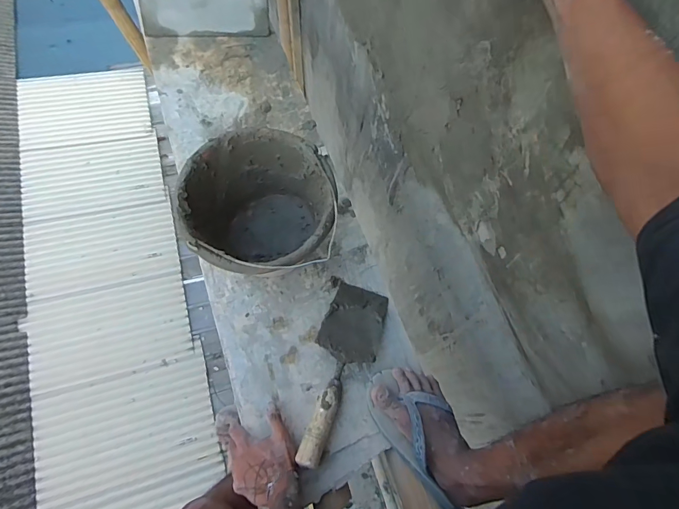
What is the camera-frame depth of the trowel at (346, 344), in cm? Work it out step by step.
Edge pixels: (366, 289), (304, 468)
Physical span parallel to the image plane ≈ 29.7 cm
Span in pixels = sqrt((366 - 304)^2 + (468 - 289)^2) = 189 px
Focal length ≈ 390 px
Depth = focal length * physical span / span in pixels = 390 * 29.7 / 189 = 61.3 cm
